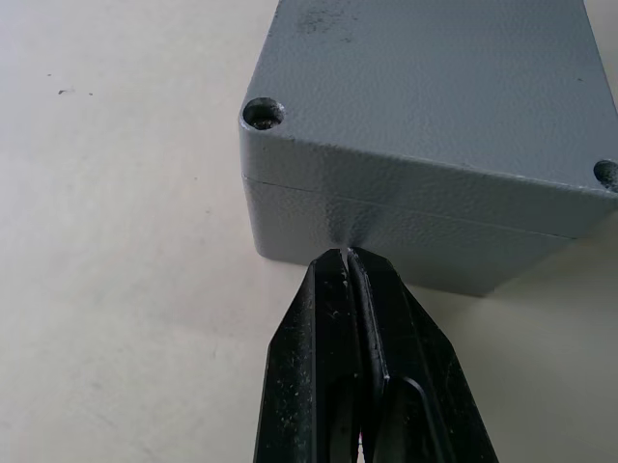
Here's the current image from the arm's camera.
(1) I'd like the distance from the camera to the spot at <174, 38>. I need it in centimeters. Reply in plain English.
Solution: Judging by eye, the spot at <174, 38> is 15.9 centimetres from the camera.
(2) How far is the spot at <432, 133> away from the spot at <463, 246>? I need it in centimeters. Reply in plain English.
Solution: distance from the spot at <432, 133> to the spot at <463, 246> is roughly 3.0 centimetres
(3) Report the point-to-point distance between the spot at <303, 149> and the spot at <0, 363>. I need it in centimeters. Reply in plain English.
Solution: The distance from the spot at <303, 149> to the spot at <0, 363> is 9.8 centimetres.
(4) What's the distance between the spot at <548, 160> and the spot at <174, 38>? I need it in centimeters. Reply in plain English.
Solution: From the spot at <548, 160> to the spot at <174, 38> it is 15.1 centimetres.
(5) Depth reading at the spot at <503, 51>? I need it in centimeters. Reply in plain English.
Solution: From where the picture was taken, the spot at <503, 51> is about 8.4 centimetres away.
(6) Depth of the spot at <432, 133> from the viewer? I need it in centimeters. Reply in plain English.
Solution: The z-distance from the camera to the spot at <432, 133> is 7.0 centimetres.
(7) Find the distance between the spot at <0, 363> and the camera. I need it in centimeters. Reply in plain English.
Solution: From the viewpoint of this photo, the spot at <0, 363> is 9.8 centimetres away.
